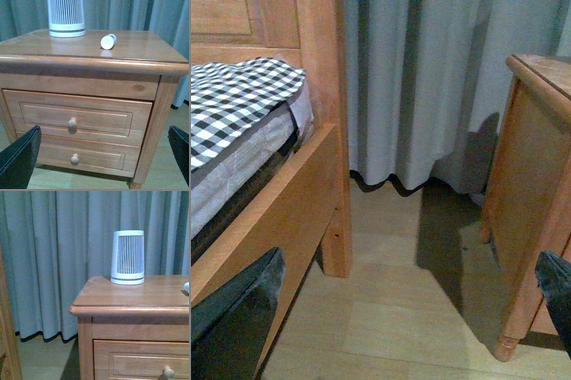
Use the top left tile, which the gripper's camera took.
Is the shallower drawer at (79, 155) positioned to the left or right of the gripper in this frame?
Left
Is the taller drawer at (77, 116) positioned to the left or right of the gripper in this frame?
Left
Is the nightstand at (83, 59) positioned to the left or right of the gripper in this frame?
Left
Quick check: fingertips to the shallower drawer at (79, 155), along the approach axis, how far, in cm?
26.1 cm
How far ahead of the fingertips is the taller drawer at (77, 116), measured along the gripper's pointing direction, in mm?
255 mm
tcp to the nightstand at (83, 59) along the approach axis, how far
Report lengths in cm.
23.7 cm
